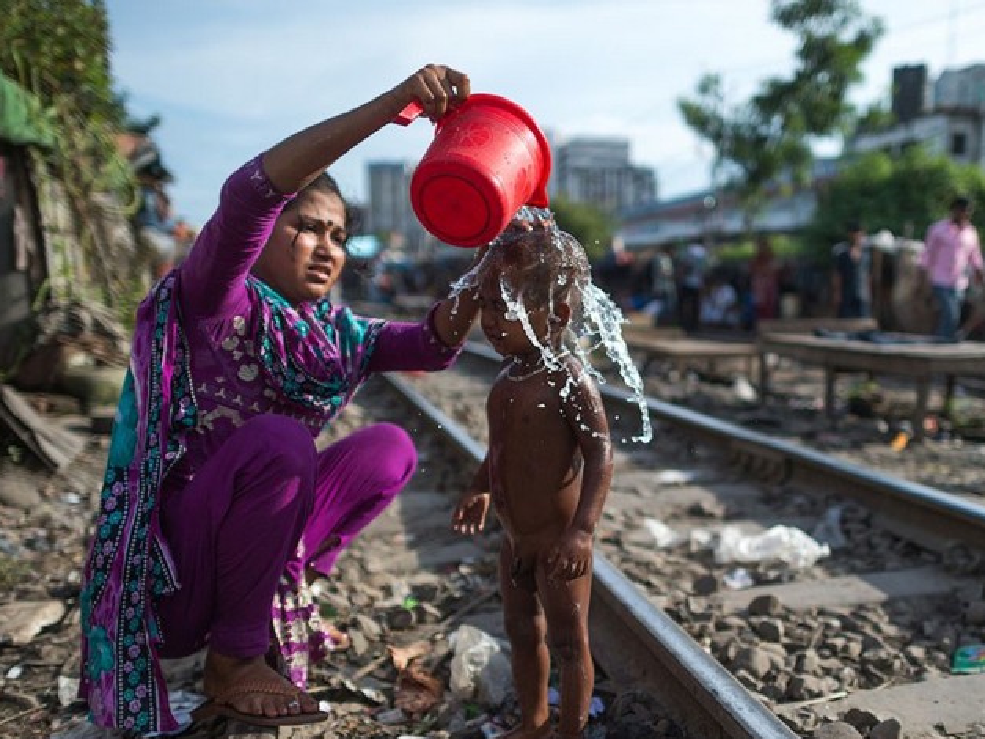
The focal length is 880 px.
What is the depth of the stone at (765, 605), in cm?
328.1
